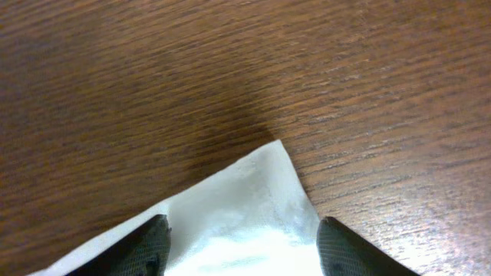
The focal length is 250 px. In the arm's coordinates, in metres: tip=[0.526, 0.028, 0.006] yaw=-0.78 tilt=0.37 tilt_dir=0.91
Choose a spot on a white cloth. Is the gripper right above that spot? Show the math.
White cloth: at (242, 218)
Where the gripper would land: (244, 218)
Offset right in the image ≈ 0.000 m
Offset up in the image ≈ 0.000 m
Image right, in the arm's axes = (cos(yaw), sin(yaw)) = (cos(-0.78), sin(-0.78)) = (0.711, -0.703)
Image up, in the arm's axes = (-sin(yaw), cos(yaw)) = (0.703, 0.711)
Move = offset right × image right + offset up × image up = 0.000 × (0.711, -0.703) + 0.000 × (0.703, 0.711) = (0.000, 0.000) m
New position = tip + move = (0.526, 0.028) + (0.000, 0.000) = (0.526, 0.028) m
Distance to move = √(0.000² + 0.000²) = 0.000 m
Lined up (within 0.02 m)? 0.000 < 0.02, so yes
